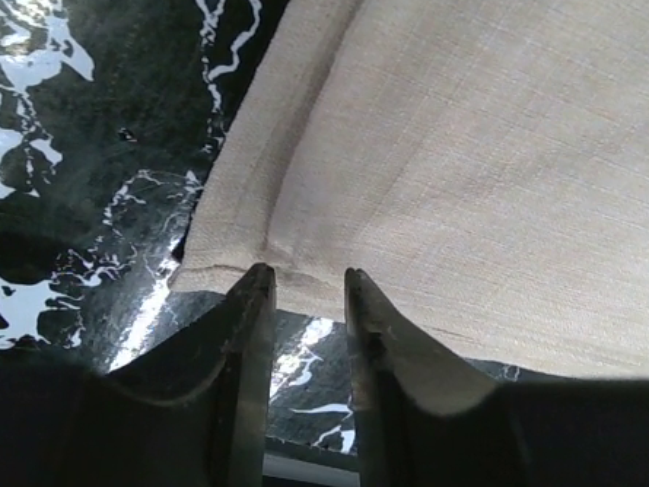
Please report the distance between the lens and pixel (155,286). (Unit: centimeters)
Roughly 17 cm
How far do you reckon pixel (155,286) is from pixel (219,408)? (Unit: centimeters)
Roughly 10 cm
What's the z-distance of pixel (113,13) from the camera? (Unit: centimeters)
Roughly 12 cm
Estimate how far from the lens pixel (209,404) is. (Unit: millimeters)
Roughly 67 mm
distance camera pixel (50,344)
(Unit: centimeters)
Roughly 18 cm
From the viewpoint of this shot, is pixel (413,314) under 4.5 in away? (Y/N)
N
